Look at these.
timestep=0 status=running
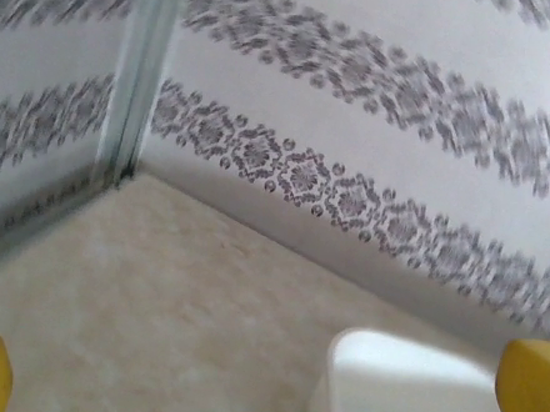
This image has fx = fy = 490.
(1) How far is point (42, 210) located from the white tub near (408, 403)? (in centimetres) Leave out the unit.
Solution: 38.9
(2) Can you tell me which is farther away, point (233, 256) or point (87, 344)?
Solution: point (233, 256)
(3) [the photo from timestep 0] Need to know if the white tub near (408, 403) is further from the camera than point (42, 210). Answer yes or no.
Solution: No.
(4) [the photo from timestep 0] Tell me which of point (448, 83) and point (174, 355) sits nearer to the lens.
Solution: point (174, 355)
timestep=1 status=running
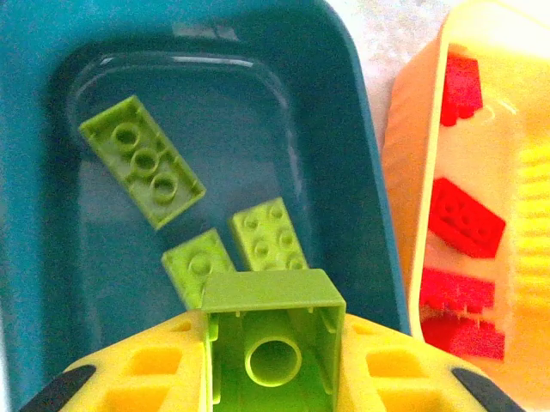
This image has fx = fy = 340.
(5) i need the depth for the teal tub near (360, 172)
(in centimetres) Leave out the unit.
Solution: 17.9
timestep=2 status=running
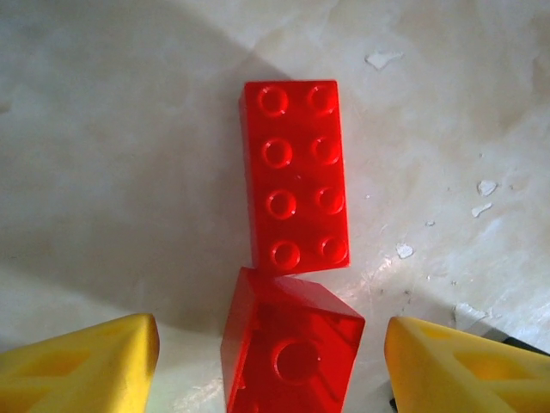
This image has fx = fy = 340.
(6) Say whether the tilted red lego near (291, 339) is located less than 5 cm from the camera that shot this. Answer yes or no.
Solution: No.
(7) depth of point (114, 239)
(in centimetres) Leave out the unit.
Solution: 11.9
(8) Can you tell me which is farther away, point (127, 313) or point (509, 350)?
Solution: point (127, 313)
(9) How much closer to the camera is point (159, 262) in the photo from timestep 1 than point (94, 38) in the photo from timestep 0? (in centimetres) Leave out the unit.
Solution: 26.3
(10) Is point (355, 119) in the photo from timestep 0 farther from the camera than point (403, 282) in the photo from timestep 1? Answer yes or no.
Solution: Yes.
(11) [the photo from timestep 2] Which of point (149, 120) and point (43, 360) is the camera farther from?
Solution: point (149, 120)
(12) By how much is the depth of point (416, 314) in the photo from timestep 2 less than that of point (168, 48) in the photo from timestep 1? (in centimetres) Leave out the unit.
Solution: 5.7
